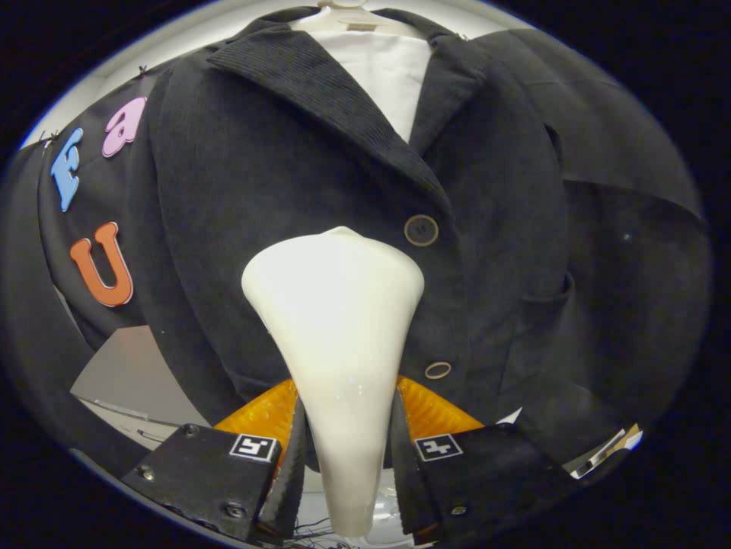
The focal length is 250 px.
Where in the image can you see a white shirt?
(387,69)

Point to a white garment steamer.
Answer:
[334,305]

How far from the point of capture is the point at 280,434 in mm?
69

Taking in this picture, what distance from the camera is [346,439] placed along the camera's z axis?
0.275ft

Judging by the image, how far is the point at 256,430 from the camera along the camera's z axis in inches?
2.68

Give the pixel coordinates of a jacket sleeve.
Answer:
[627,252]

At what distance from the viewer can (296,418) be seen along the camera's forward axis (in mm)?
81

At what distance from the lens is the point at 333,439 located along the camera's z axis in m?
0.08

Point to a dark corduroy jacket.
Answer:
(285, 191)

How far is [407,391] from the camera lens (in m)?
0.11

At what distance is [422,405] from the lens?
9.4 centimetres
